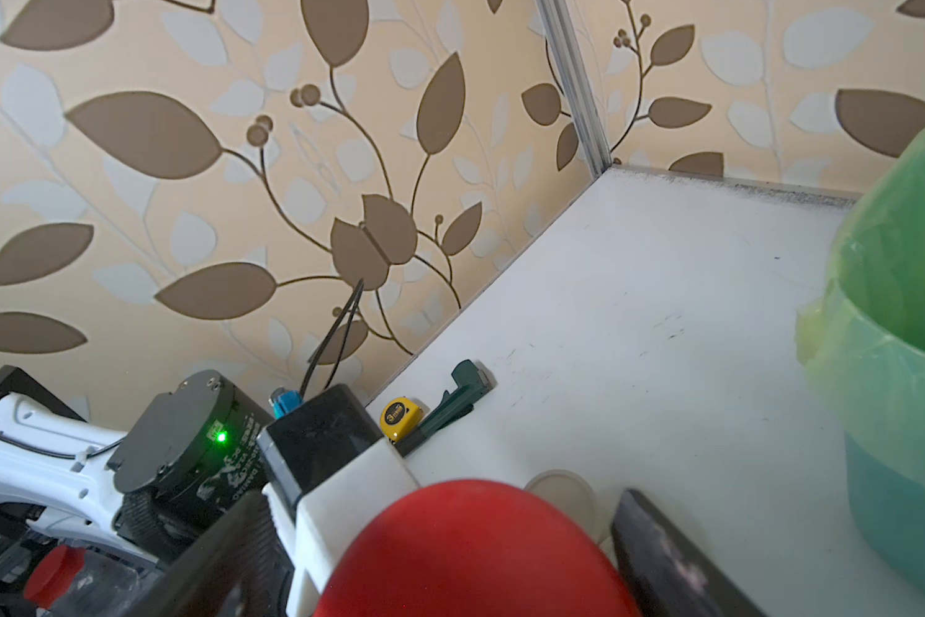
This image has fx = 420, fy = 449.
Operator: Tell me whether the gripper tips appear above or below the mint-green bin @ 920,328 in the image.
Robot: Below
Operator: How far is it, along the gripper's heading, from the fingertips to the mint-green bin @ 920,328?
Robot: 0.156 meters
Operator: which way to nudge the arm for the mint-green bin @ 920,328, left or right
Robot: Right
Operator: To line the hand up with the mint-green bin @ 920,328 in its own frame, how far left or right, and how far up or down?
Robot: Right: 0.297 meters and down: 0.053 meters
